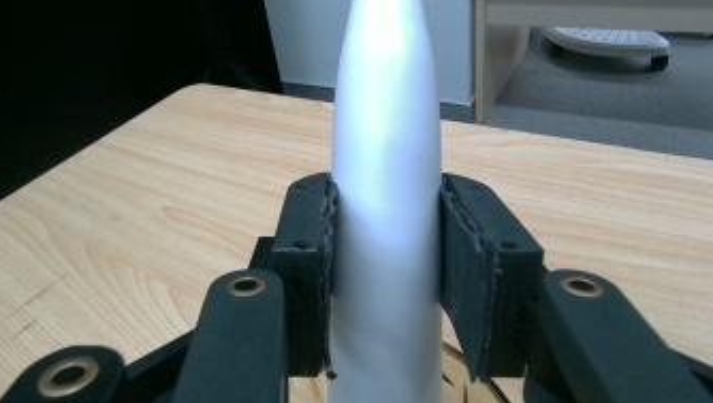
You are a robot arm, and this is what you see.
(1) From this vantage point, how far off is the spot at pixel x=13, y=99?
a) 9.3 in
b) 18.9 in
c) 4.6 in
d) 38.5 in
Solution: d)
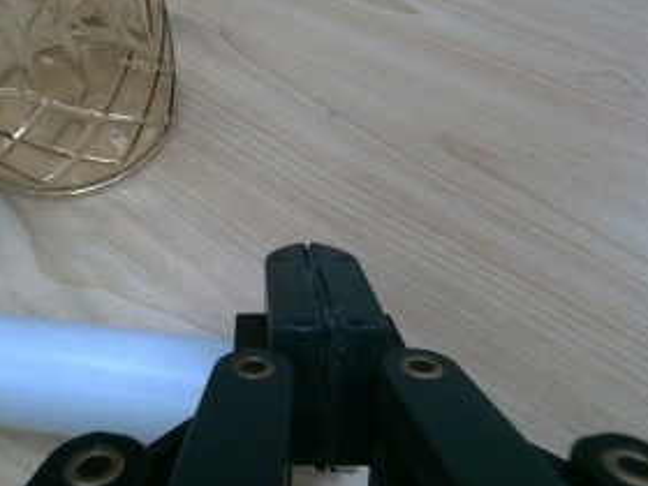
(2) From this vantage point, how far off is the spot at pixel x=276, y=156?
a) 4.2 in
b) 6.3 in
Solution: b)
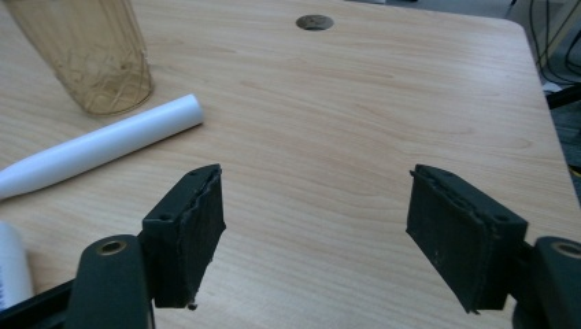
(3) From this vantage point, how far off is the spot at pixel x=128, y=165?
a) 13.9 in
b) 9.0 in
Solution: b)
